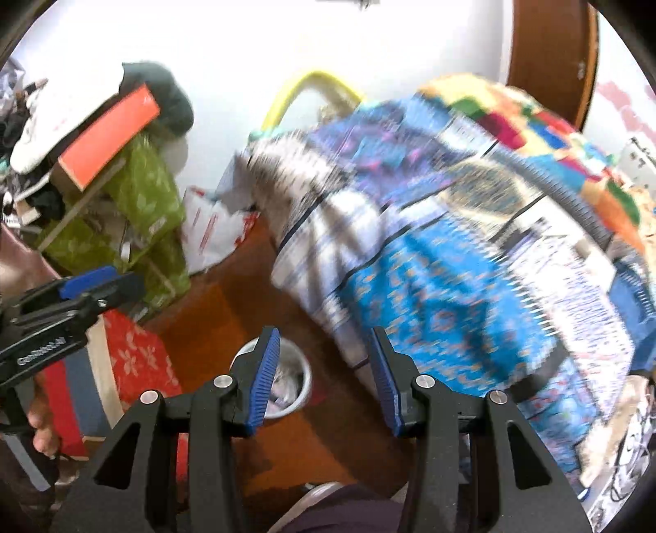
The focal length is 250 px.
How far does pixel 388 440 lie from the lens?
0.554 meters

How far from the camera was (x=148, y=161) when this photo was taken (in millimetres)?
479

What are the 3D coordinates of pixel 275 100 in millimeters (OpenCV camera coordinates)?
(-198, -759, 926)

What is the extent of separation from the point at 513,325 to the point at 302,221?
1.053 feet

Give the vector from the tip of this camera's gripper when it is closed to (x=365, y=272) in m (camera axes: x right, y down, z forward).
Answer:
(0.061, -0.035, 0.211)

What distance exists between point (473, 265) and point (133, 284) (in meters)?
0.357

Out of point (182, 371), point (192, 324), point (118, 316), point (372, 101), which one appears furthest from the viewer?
point (372, 101)

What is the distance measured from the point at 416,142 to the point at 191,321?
0.884m

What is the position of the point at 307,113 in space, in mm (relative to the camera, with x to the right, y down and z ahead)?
(-60, -775, 1066)

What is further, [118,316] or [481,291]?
[118,316]

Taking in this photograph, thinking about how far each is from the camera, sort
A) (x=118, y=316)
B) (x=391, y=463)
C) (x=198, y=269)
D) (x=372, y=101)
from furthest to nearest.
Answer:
(x=372, y=101) > (x=198, y=269) > (x=118, y=316) > (x=391, y=463)

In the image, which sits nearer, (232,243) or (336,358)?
(336,358)

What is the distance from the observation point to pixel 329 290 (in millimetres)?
384

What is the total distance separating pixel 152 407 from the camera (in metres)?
0.057

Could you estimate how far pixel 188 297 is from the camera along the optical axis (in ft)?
2.900

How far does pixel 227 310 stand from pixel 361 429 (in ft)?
1.905

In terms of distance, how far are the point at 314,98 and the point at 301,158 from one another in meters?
0.898

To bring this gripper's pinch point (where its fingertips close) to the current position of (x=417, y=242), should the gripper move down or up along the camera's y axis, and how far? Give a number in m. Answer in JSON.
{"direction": "up", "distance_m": 0.074}

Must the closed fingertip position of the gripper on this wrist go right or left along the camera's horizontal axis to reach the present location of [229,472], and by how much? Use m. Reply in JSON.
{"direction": "left", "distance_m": 0.024}

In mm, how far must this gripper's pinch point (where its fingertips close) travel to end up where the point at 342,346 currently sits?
282

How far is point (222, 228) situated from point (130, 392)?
653 millimetres

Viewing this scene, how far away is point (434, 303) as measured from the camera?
282 mm

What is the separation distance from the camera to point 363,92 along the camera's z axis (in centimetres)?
112.5

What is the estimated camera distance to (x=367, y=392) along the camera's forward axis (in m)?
0.640

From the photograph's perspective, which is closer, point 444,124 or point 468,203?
point 468,203

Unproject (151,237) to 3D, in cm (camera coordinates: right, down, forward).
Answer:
(-46.2, -9.4, 58.2)

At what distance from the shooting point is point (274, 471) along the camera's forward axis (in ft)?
1.742
